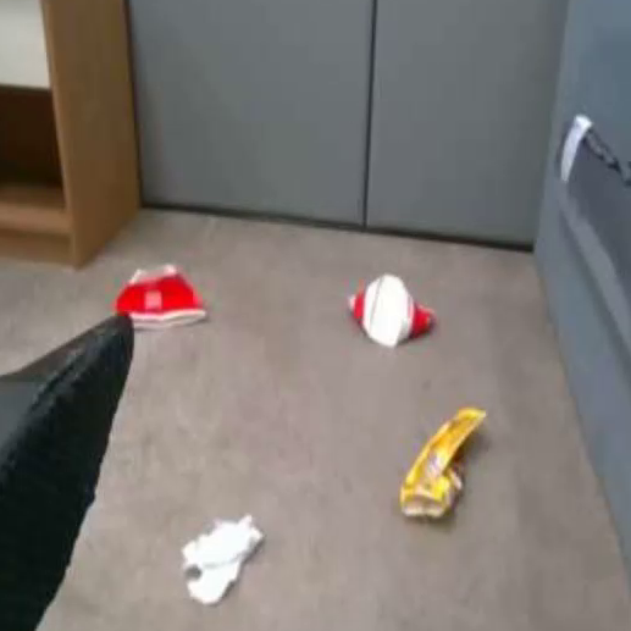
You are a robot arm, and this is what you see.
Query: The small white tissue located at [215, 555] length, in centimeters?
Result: 9.8 cm
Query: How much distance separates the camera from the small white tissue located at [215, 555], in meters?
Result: 0.658 m
